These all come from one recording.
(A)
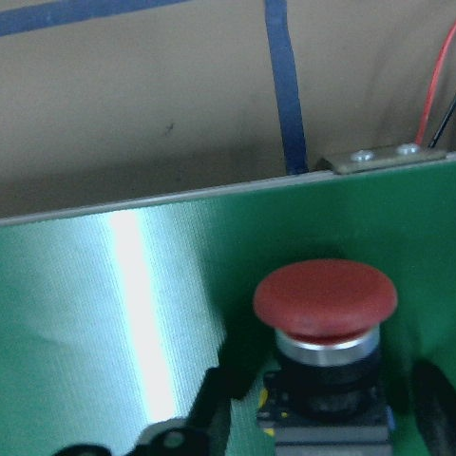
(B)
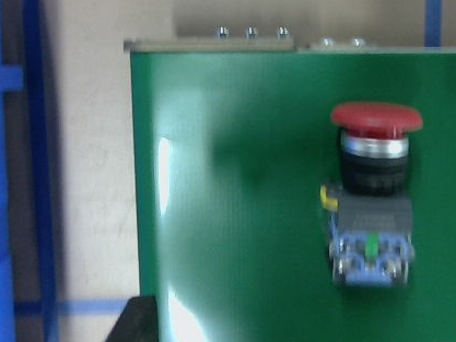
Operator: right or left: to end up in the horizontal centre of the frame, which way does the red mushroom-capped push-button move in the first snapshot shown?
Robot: left
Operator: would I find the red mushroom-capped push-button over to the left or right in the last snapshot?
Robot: right
